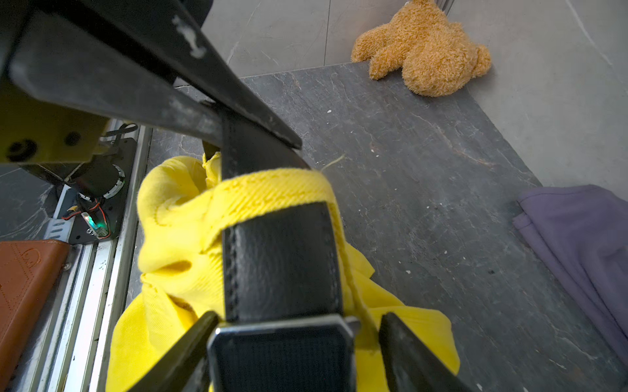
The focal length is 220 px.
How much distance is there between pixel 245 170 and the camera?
2.69 inches

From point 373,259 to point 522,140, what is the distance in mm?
377

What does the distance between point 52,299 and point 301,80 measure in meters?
0.568

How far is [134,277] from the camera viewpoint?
324 mm

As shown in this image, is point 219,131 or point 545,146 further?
point 545,146

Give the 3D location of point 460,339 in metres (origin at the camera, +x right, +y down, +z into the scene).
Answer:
(0.205, 0.173, 0.284)

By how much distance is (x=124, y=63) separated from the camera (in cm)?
6.4

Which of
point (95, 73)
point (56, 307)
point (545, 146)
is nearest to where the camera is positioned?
point (95, 73)

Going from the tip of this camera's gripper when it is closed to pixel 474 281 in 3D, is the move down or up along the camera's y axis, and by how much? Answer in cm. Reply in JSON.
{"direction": "down", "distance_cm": 6.3}

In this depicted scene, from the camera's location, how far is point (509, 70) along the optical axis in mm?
429

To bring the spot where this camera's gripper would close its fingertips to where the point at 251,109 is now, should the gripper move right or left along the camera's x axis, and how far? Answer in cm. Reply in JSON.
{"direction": "left", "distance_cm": 1.9}

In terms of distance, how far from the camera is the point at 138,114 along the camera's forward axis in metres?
0.070

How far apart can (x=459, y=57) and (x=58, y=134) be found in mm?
536

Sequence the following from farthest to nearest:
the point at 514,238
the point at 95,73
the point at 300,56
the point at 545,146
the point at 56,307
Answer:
the point at 300,56, the point at 545,146, the point at 514,238, the point at 56,307, the point at 95,73

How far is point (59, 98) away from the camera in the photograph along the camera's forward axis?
6.0 cm

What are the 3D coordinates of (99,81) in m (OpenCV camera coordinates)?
(-0.058, -0.031, 0.063)

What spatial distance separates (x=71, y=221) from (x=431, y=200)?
23.44 inches

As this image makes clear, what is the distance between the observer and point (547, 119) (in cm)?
38.2

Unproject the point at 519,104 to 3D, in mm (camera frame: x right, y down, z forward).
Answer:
(414, -164, 419)

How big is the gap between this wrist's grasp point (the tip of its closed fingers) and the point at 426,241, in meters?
0.315

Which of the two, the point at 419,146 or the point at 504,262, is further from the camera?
the point at 419,146

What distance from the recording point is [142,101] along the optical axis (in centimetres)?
6.9

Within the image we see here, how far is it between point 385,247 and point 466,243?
128mm

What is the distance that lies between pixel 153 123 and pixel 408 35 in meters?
0.545

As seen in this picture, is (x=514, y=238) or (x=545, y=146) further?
(x=545, y=146)

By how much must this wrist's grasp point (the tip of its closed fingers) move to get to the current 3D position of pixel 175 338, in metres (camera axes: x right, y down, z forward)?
(-0.063, 0.015, 0.013)

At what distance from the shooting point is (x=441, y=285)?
31.4 centimetres
